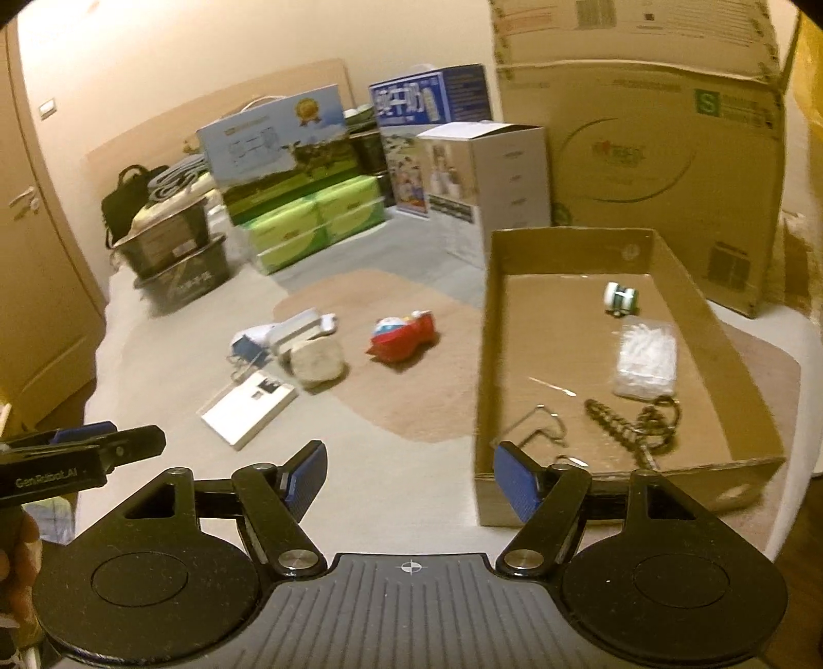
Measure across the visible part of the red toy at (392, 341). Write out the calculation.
Physical span ~ 7.3 cm
Opposite edges: (368, 347), (437, 331)
Span in the image = sqrt((437 - 368)**2 + (347 - 331)**2) = 71 px
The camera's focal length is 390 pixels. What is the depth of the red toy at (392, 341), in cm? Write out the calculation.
Distance from the camera = focal length * physical span / span in the image = 390 * 7.3 / 71 = 40.1 cm
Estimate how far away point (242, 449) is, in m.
0.339
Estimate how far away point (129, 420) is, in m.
0.407
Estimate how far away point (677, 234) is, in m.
0.361
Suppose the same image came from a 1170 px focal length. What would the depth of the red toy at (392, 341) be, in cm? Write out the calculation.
Distance from the camera = focal length * physical span / span in the image = 1170 * 7.3 / 71 = 120.3 cm
